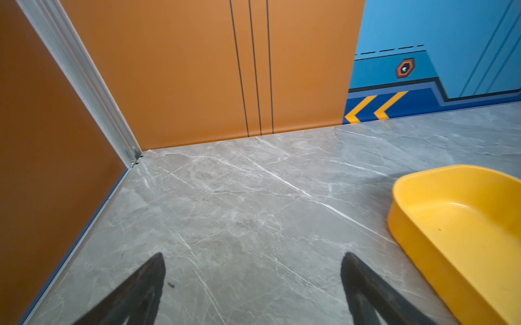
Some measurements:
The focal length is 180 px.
Query: Tell me the sideways offset of the yellow bin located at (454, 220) relative to the end effector. [centimetres] Just the number. Use signs: + is right.
Result: +29.9
Query: What's the camera's distance to the yellow bin? [centimetres] Just the number.
Result: 27.2
